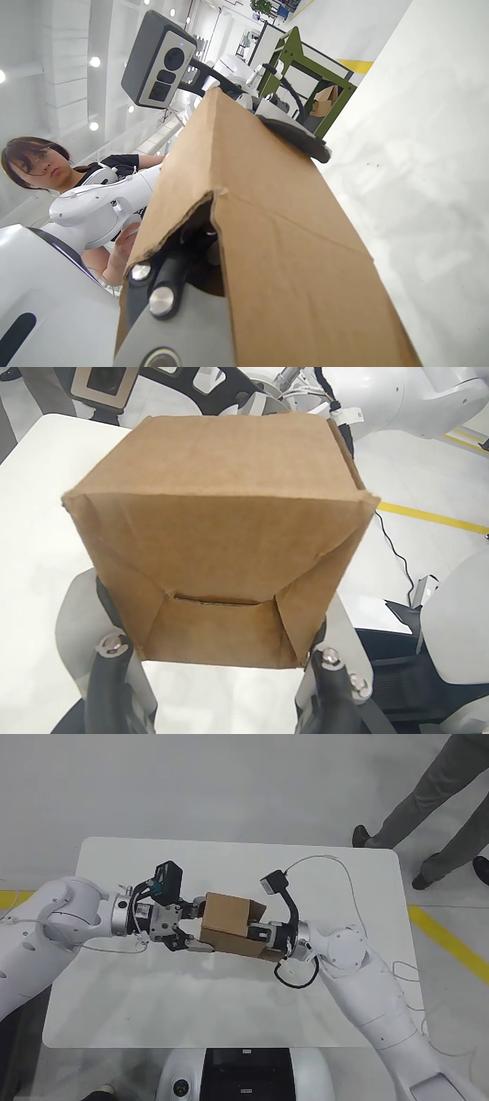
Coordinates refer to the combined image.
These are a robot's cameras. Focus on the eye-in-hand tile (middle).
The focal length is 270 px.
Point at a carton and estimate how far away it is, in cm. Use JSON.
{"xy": [216, 509], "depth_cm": 6.9}
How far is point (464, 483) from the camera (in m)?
2.308
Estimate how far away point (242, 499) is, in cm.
6.7
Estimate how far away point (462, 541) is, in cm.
178.5
